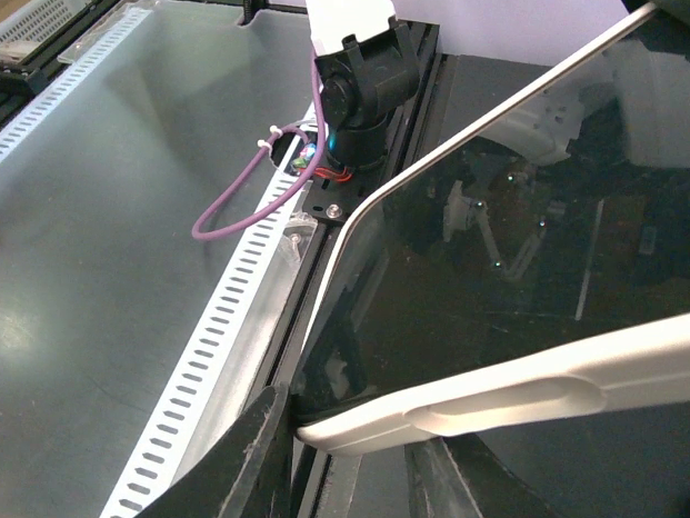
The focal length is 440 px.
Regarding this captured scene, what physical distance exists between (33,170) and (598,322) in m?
0.62

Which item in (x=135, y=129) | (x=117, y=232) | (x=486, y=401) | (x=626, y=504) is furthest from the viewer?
(x=135, y=129)

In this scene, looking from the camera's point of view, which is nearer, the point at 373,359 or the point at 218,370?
the point at 373,359

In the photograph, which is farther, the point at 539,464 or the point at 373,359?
the point at 539,464

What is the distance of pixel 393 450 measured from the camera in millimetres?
333

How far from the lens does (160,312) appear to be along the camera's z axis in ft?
1.32

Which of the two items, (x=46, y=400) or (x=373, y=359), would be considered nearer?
(x=373, y=359)

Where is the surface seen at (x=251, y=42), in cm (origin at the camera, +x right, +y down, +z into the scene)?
(-14.1, -32.7, 65.1)

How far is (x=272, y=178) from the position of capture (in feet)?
1.62

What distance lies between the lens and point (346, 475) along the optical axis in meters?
0.33

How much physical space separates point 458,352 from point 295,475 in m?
0.30

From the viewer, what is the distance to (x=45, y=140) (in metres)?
0.54

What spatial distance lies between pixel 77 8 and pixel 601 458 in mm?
975

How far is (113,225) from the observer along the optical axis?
0.46 m

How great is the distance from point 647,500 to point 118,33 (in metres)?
0.86

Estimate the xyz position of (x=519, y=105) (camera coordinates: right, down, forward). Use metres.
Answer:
(0.039, -0.034, 0.096)

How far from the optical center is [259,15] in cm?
69.6

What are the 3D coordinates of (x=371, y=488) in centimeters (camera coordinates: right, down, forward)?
(2.0, 16.9, 31.9)

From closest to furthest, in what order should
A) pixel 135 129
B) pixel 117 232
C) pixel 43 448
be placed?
pixel 43 448
pixel 117 232
pixel 135 129

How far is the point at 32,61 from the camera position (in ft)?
2.08

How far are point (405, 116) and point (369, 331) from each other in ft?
1.64

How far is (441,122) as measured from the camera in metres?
0.54

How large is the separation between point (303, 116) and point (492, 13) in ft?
1.09
